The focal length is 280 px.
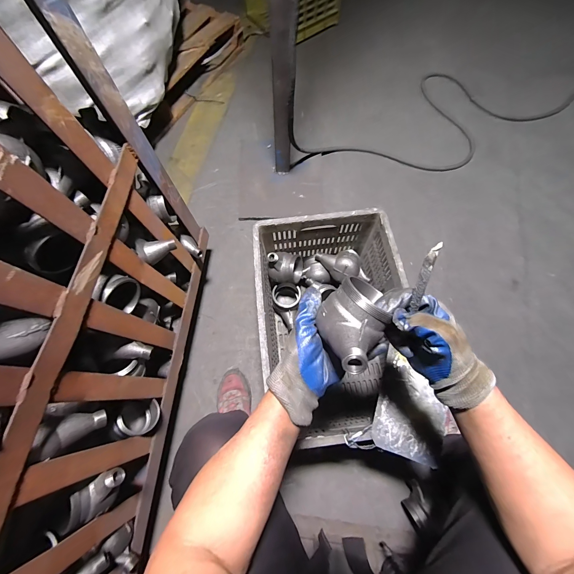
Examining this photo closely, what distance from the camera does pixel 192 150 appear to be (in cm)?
115.0

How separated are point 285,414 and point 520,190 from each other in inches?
46.10

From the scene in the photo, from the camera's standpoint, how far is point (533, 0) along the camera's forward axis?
3.243 ft

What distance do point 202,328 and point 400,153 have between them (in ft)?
3.152

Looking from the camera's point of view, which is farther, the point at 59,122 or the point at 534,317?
the point at 534,317

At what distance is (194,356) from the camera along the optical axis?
0.819 m

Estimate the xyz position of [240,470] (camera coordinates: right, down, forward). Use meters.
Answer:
(-0.048, 0.190, 0.297)

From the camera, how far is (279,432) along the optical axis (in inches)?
12.36

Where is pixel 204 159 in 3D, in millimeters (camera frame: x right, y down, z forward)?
(-314, -487, 1061)

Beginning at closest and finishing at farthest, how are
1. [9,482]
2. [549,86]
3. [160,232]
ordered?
[9,482]
[160,232]
[549,86]

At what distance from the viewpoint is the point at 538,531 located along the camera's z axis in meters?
0.267

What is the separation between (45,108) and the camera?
1.040ft

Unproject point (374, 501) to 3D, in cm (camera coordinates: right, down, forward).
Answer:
(20.6, 50.2, 67.1)

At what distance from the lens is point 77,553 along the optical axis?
424 mm

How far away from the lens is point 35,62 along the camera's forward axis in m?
0.648

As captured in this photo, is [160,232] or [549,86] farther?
[549,86]

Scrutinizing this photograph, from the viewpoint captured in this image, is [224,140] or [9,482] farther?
[224,140]

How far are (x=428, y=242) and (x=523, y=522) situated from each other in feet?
2.481

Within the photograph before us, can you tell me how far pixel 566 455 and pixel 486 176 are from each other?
90.3 centimetres

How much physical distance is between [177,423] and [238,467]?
1.790 ft

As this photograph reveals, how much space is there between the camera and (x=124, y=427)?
56.0cm

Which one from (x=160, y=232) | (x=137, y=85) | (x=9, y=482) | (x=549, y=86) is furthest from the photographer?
(x=549, y=86)

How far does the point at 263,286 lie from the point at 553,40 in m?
1.402
